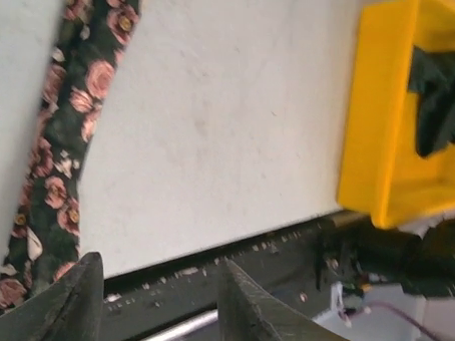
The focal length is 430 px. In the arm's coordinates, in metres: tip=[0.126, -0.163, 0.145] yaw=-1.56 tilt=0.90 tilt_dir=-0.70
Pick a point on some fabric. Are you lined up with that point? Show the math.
Fabric: at (104, 0)
Where the gripper would land if lowered vertically: (7, 202)
Error right in the image ≈ 0.065 m
Error up in the image ≈ 0.117 m
Image right, in the arm's axes = (cos(yaw), sin(yaw)) = (cos(-1.56), sin(-1.56)) = (0.011, -1.000)
Image up, in the arm's axes = (-sin(yaw), cos(yaw)) = (1.000, 0.011)
Move = error right × image right + error up × image up = 0.065 × (0.011, -1.000) + 0.117 × (1.000, 0.011) = (0.118, -0.064) m
Target = tip + move = (0.126, -0.163) + (0.118, -0.064) = (0.244, -0.227) m
Distance to move = √(0.118² + (-0.064)²) = 0.134 m
Lined up (within 0.02 m)? 0.134 ≥ 0.02, so no
